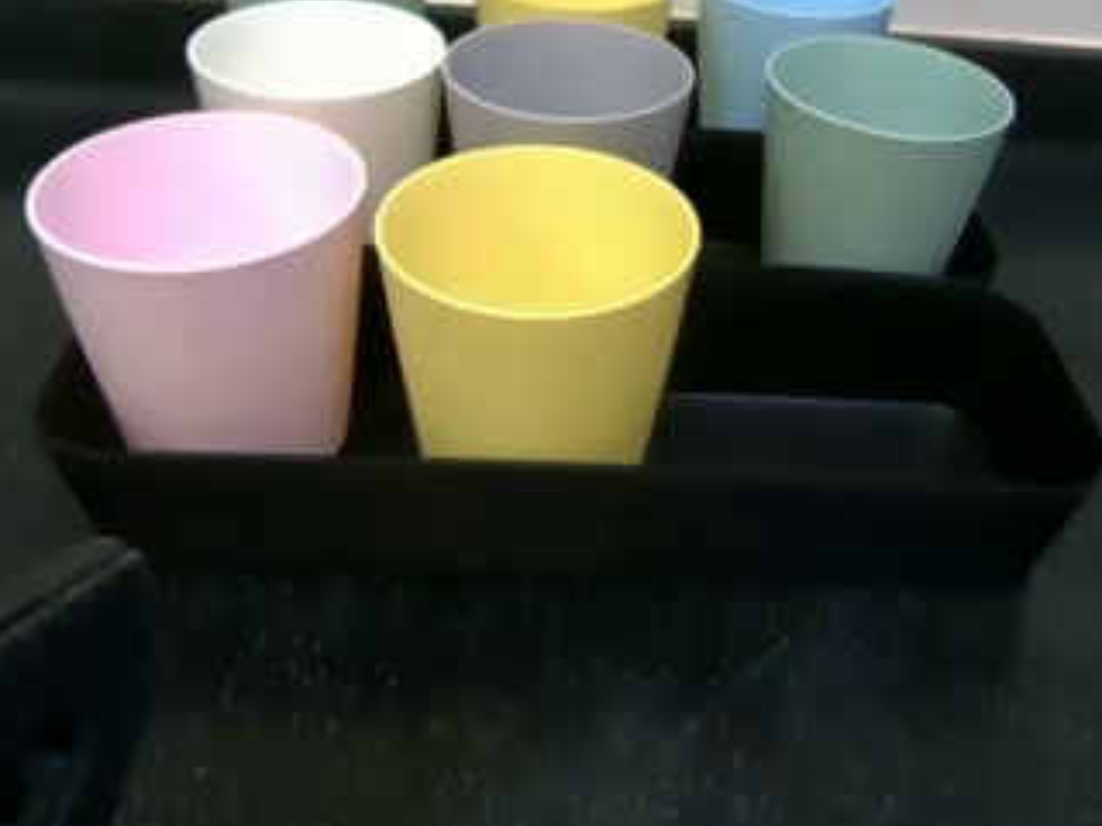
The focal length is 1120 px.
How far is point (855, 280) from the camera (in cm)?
33.7
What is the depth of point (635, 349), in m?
0.264
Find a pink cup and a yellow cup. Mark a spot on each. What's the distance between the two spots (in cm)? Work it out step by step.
Pink cup: pixel (194, 211), depth ≈ 29.5 cm
Yellow cup: pixel (532, 232), depth ≈ 30.9 cm
Difference across the image ≈ 8.8 cm
Depth difference = 30.9 - 29.5 = 1.4 cm
Distance = sqrt(difference across the image^2 + depth difference^2) = sqrt(8.8^2 + 1.4^2) = 8.9 cm
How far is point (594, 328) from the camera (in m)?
0.251
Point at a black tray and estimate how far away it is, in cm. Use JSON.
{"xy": [876, 442], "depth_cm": 34.9}
